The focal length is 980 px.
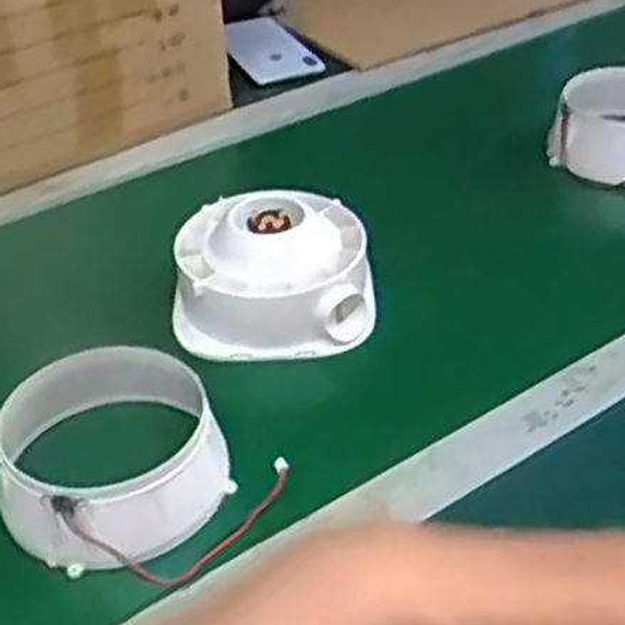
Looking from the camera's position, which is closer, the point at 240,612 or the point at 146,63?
the point at 240,612

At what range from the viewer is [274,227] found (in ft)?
2.13

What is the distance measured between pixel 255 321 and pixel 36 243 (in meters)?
0.50

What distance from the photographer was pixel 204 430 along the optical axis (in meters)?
0.53

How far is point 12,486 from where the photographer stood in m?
0.51

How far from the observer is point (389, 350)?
40.32 inches

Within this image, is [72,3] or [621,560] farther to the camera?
[72,3]

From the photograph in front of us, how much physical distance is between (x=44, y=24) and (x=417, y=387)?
519 millimetres

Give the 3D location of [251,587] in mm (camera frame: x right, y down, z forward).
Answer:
(-18, 82, 294)

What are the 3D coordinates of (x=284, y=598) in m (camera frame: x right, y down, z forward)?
(-0.008, 0.084, 0.290)

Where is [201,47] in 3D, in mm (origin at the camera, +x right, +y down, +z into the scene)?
(-98, -234, 858)

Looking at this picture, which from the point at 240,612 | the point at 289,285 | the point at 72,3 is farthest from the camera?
the point at 72,3

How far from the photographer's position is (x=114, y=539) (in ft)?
1.61

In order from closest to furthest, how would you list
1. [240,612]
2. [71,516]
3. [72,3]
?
[240,612], [71,516], [72,3]

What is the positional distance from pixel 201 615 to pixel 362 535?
0.177ft

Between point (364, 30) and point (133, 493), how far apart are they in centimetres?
87.8

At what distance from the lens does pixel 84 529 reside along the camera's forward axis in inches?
19.28

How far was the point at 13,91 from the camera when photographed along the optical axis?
2.473ft

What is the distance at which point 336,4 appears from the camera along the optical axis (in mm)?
1253

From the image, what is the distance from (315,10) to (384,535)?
3.542 feet

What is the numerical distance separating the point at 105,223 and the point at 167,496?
0.59 metres

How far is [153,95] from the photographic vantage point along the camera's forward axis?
853 mm
